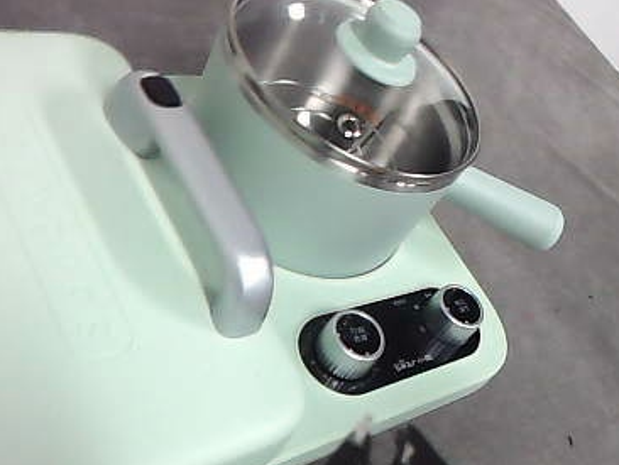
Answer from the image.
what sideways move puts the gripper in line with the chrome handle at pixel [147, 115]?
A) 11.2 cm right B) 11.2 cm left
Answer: B)
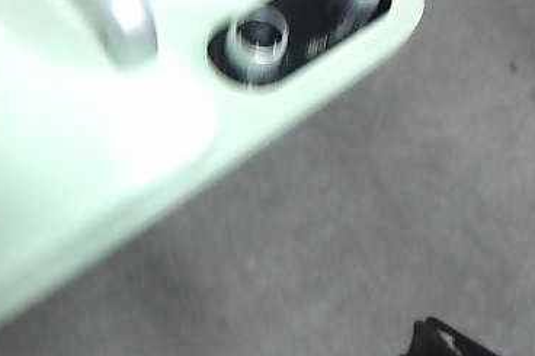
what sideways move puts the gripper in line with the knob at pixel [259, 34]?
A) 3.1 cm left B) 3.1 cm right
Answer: B)
